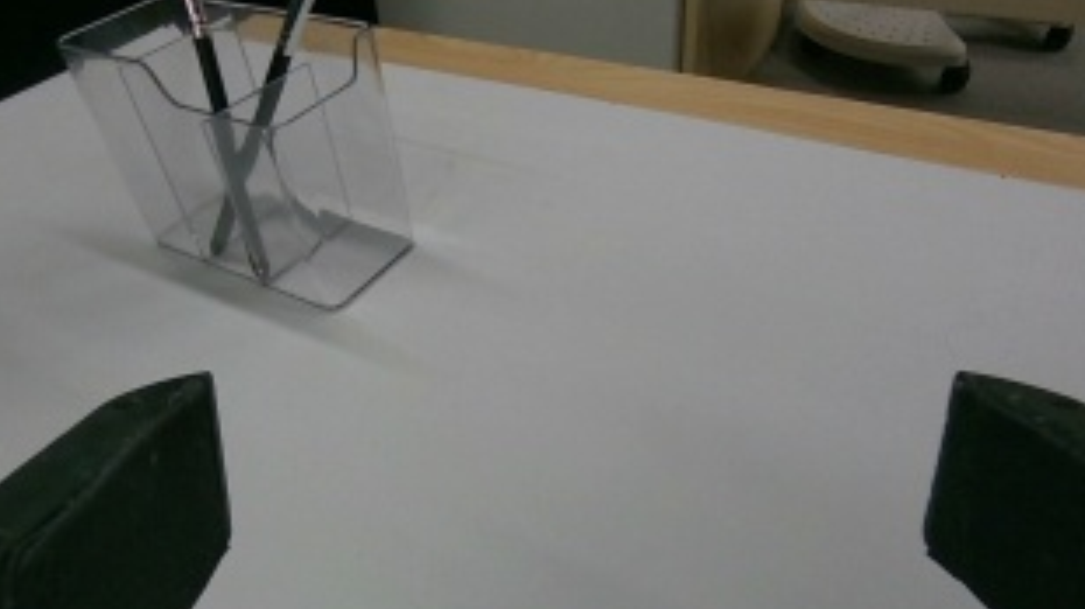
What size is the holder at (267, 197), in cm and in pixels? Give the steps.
Physical size ≈ 12.4 cm
Opposite edges: (208, 1), (265, 286)
Apparent size = √((265 - 208)² + (286 - 1)²) = 291 px
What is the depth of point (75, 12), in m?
1.123
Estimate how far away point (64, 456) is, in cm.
6.8
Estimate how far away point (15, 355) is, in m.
0.322
